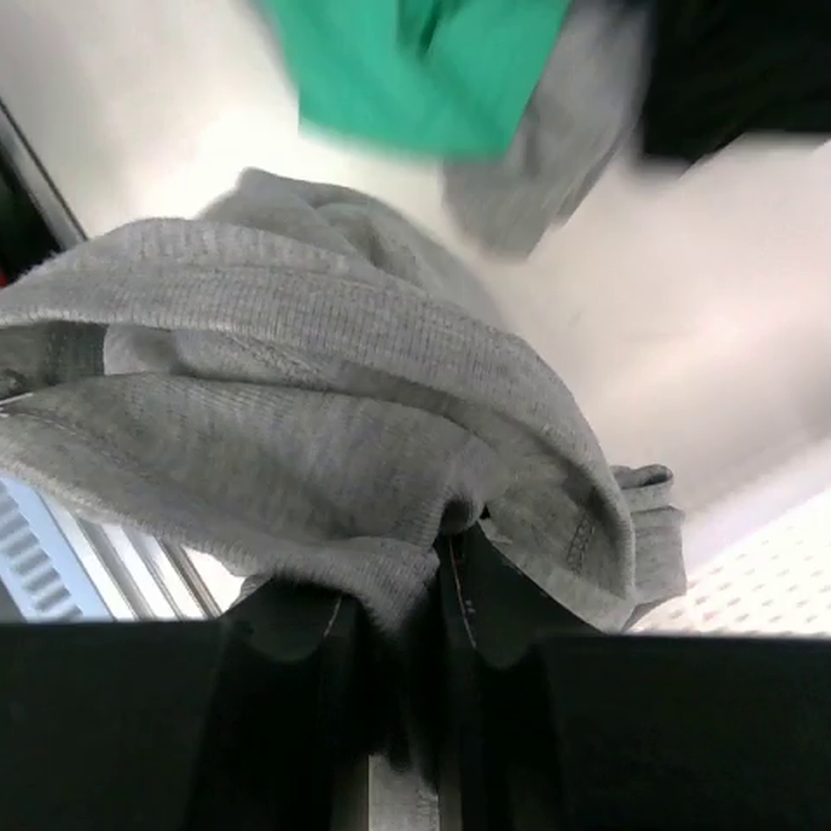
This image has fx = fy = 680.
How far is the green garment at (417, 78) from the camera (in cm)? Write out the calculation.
Actual span ≈ 13.0 cm
Endpoints: (295, 78), (537, 78)
Span in the image = 537 - 295 = 242 px
Depth = focal length × actual span / span in the image = 680 × 13.0 / 242 = 36.5 cm
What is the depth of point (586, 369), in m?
0.39
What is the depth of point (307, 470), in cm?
10.9
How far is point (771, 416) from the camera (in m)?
0.39
